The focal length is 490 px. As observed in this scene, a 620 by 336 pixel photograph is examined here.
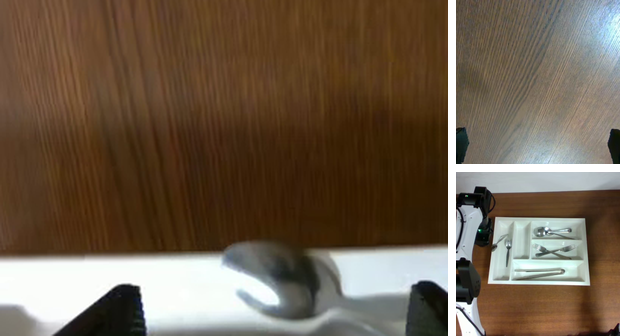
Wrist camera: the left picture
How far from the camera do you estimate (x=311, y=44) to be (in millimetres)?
201

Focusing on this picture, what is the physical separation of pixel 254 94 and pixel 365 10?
0.058 m

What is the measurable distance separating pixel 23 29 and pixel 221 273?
0.432 ft

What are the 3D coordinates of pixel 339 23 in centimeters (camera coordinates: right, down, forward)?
(4.8, -6.0, 19.7)

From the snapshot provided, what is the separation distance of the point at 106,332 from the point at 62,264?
0.108 metres

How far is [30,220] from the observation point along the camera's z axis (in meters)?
0.239

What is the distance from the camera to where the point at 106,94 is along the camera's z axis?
21.7 centimetres

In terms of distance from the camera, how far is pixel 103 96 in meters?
0.218

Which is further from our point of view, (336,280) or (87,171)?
(87,171)

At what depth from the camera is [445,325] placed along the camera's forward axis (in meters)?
0.073

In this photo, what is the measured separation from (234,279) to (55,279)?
2.48 inches

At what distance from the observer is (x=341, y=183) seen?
0.217 m

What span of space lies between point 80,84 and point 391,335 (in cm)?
17.4

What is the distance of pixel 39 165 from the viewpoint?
230mm

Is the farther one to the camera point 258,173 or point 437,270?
point 258,173

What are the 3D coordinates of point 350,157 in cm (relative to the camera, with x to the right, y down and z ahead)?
(5.6, -0.4, 21.3)

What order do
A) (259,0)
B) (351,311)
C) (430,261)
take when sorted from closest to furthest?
(430,261) < (259,0) < (351,311)

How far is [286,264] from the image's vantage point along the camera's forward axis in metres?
0.175

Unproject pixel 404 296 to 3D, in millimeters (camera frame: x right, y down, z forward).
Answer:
(68, 48, 180)

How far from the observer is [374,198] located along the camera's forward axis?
217mm

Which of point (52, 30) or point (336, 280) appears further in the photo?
point (52, 30)

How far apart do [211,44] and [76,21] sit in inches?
2.24

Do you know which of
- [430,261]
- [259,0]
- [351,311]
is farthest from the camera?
[351,311]
